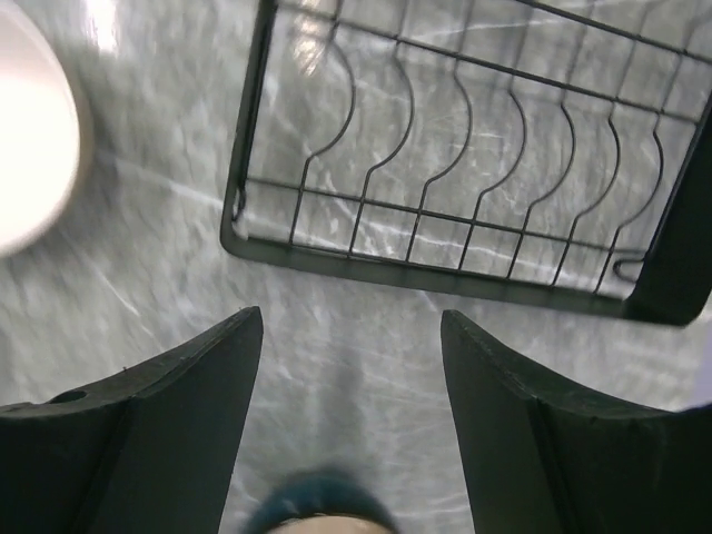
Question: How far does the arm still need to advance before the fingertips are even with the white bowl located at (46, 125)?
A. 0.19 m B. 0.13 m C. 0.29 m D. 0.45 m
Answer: B. 0.13 m

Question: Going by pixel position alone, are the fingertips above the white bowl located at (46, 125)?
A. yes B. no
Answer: B. no

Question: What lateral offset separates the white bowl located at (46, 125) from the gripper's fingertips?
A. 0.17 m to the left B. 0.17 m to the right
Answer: A. 0.17 m to the left

